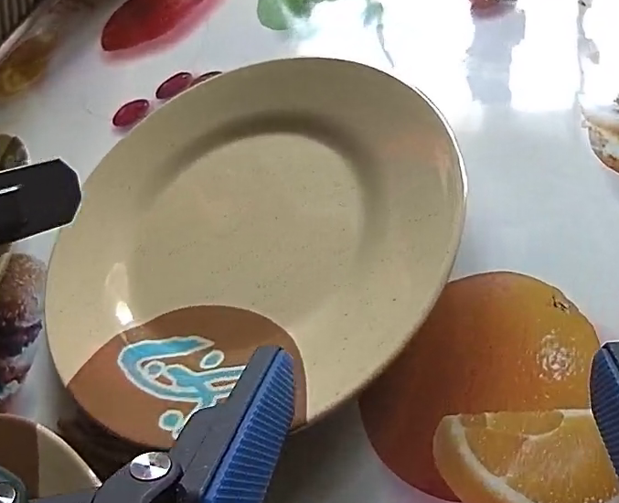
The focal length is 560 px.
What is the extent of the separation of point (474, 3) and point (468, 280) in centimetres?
14.2

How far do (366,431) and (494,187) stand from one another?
85 millimetres

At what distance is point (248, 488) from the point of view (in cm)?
9.3

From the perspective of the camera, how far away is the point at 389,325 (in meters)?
0.14

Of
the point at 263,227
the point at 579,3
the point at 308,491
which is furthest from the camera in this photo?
the point at 579,3

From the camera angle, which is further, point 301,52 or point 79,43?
point 79,43

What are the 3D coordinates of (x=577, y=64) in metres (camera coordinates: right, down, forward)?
(0.099, -0.071, 0.186)

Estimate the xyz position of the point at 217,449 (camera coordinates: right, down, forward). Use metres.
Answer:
(-0.016, 0.033, 0.089)

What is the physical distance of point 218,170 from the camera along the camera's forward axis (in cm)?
20.3

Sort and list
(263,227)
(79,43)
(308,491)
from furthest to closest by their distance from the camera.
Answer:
(79,43), (263,227), (308,491)

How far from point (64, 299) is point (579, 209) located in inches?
6.74

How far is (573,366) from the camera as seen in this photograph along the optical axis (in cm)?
13.1

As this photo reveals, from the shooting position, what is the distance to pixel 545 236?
0.504 feet

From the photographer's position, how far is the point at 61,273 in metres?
0.19

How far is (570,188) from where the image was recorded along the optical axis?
0.523 ft

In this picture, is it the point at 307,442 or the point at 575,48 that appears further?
the point at 575,48

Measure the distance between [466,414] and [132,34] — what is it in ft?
0.95

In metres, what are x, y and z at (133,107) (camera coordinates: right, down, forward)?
(-0.090, -0.069, 0.266)

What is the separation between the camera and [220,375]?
0.495 feet

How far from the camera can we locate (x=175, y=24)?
302 mm

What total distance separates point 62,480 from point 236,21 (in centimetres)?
23.0

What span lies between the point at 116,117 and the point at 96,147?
2.0cm

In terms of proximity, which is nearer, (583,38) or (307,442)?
(307,442)
